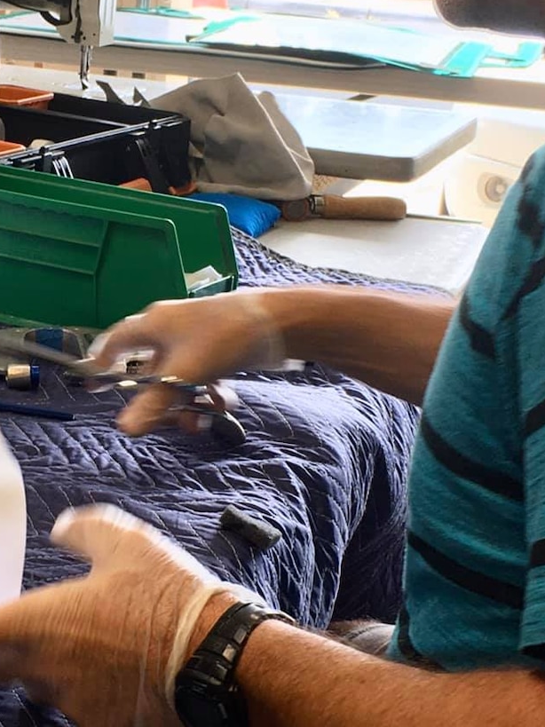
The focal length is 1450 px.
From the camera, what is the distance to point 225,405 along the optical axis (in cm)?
120

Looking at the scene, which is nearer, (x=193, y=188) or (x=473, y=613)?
(x=473, y=613)

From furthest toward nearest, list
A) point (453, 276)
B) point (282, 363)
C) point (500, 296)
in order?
point (453, 276) → point (282, 363) → point (500, 296)

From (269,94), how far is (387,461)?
0.93m

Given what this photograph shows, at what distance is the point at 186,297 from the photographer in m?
1.31

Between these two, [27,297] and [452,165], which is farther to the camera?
[452,165]

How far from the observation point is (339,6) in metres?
4.53

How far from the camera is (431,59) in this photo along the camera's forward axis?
2.96 metres

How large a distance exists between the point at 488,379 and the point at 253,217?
3.88ft

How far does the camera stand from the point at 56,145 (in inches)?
65.7

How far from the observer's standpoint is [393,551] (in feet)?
4.89

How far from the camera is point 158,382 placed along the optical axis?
1.17 metres

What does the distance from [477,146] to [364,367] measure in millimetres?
2077

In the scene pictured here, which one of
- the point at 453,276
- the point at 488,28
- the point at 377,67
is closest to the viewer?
the point at 488,28

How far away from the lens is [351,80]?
2885mm

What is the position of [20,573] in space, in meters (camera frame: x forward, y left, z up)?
(0.87, 0.15, -0.13)

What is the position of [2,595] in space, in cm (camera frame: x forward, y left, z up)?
(83, 16, -13)

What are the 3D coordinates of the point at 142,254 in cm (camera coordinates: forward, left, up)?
(130, 12, 10)

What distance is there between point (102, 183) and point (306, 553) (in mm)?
667

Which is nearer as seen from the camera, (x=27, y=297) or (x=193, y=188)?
(x=27, y=297)

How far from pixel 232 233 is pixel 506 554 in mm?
870

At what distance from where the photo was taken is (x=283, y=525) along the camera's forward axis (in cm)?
108

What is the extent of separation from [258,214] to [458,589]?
3.85ft
